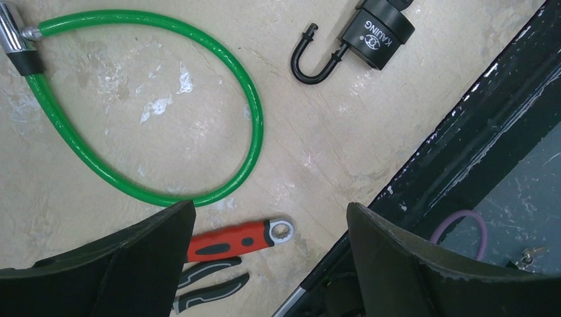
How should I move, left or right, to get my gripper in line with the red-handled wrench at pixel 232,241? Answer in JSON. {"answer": "left"}
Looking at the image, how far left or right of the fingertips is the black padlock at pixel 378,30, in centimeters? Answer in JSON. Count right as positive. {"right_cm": 9.4}
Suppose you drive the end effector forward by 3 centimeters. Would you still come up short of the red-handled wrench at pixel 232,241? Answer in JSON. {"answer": true}
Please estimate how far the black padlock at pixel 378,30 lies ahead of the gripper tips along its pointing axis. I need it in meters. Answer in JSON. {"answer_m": 0.179}
